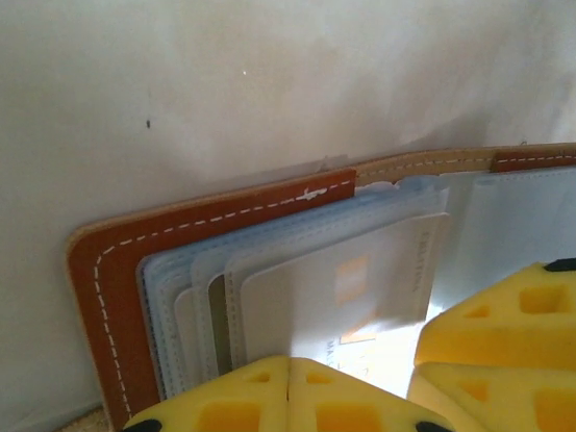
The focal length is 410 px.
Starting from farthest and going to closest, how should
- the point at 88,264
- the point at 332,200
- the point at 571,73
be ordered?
the point at 571,73 > the point at 332,200 > the point at 88,264

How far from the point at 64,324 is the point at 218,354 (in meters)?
0.029

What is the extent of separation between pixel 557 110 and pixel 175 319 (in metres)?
0.134

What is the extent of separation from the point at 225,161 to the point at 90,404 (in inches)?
2.17

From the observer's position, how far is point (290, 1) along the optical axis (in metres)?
0.067

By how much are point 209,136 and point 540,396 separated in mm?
75

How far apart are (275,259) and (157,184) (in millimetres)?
26

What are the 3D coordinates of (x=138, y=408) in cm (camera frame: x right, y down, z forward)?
(-3.0, 3.8, 8.0)

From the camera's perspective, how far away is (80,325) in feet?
0.223

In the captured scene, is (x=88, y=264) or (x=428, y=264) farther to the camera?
(x=428, y=264)

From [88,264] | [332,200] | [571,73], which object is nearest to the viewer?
[88,264]

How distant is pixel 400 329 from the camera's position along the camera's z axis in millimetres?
109

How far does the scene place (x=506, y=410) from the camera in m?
0.071

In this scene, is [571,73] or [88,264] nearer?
[88,264]

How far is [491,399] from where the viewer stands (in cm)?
7.4

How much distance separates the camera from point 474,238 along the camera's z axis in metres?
0.115

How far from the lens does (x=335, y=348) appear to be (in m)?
0.099

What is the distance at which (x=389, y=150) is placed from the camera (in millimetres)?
96

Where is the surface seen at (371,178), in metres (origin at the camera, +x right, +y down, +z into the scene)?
(0.019, -0.008, 0.092)

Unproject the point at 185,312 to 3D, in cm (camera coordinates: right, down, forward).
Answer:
(-1.9, 1.8, 7.4)

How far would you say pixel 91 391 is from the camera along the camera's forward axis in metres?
0.078

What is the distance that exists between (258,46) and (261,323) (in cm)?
5.2

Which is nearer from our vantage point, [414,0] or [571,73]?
[414,0]
